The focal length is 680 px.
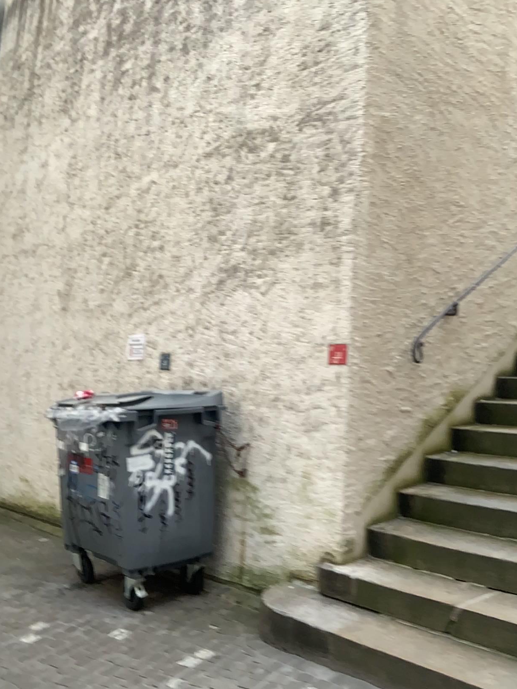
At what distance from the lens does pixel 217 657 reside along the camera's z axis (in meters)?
3.44

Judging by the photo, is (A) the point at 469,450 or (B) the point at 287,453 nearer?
(B) the point at 287,453

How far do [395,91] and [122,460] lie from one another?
2850 millimetres

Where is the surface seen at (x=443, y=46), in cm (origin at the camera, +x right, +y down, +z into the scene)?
(124, -200, 459)

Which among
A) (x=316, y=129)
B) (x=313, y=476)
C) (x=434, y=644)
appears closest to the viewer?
(x=434, y=644)

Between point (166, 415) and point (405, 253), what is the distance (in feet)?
5.98

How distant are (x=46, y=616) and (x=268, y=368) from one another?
203 cm

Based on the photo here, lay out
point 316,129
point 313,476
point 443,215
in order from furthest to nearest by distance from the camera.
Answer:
point 443,215
point 316,129
point 313,476

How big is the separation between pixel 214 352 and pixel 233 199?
110cm

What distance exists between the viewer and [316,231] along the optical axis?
423 cm

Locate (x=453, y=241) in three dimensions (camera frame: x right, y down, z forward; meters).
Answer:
(1.34, -0.71, 4.72)

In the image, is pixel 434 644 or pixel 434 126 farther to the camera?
pixel 434 126

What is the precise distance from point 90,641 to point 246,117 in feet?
11.6

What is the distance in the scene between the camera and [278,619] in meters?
3.72

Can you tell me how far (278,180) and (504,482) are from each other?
2.39m

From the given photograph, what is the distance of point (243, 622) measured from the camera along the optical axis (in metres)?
3.88

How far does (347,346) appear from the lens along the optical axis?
3990 millimetres

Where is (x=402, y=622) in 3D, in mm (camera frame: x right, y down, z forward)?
(721, 1395, 3443)

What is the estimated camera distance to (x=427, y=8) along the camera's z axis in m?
4.50

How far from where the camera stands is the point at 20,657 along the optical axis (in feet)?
11.7

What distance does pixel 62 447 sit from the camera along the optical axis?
475 centimetres

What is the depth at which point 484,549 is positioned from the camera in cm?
354

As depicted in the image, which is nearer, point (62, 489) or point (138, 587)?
point (138, 587)
